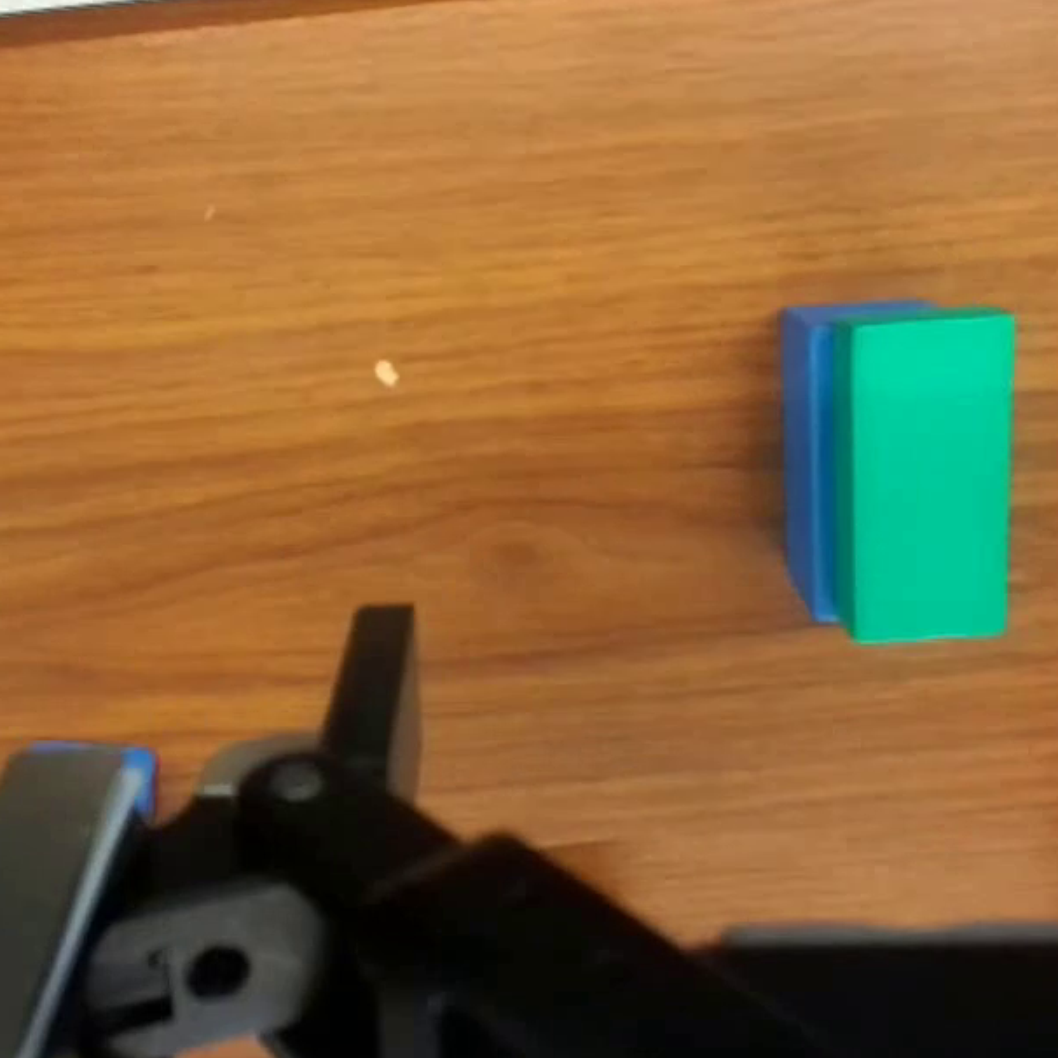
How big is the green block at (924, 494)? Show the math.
Actual size ≈ 6.0 cm
Opposite edges: (924, 313), (924, 638)
Size in pixels = 638 − 313 = 325 px
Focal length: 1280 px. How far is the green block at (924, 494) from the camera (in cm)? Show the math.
Distance from the camera = focal length × actual size ÷ size in pixels = 1280 × 6.0 ÷ 325 = 23.6 cm
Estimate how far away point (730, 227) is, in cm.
26.4
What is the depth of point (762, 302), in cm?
26.9
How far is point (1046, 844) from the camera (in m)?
0.303
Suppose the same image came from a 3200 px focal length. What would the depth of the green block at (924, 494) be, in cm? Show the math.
Distance from the camera = focal length × actual size ÷ size in pixels = 3200 × 6.0 ÷ 325 = 59.1 cm
